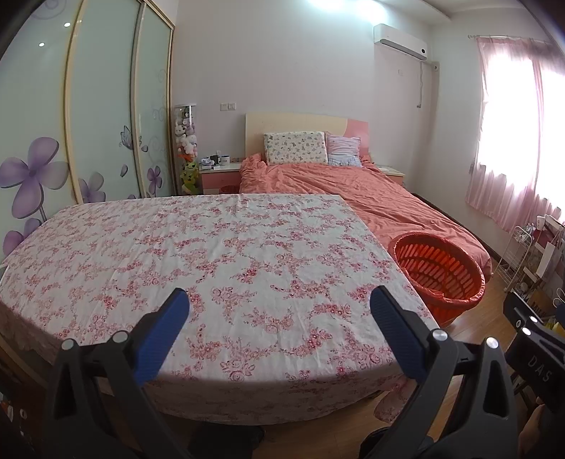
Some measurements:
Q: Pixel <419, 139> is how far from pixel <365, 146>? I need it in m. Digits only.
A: 1.09
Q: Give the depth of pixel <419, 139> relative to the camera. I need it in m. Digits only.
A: 2.63
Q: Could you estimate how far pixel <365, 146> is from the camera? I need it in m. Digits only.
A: 2.45
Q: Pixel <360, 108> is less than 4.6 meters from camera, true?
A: Yes.
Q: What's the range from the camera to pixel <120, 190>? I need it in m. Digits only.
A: 1.27
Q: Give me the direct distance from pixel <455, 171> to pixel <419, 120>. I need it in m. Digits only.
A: 0.93
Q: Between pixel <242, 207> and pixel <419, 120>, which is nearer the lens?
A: pixel <242, 207>
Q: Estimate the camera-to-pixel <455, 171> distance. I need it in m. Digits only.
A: 2.18
